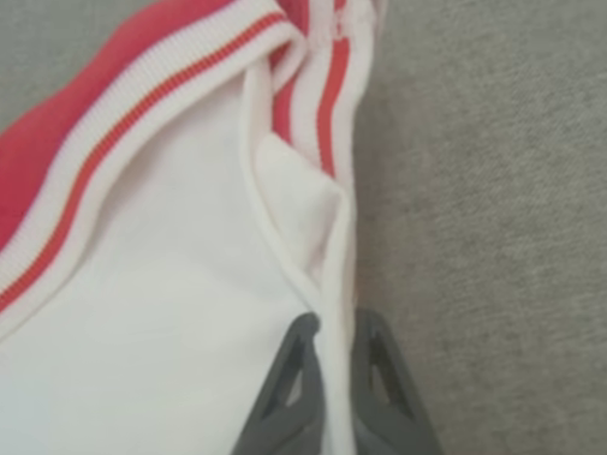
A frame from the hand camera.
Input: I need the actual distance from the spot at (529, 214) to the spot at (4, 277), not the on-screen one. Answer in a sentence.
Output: My estimate is 106 millimetres.
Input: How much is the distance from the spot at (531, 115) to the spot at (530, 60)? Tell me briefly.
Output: Looks like 16 millimetres.
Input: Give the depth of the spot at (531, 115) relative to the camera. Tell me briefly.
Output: Looks like 120 millimetres.
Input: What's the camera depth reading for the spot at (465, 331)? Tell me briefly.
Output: Roughly 100 millimetres.
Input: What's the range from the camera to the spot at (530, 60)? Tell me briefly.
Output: Maybe 128 millimetres.
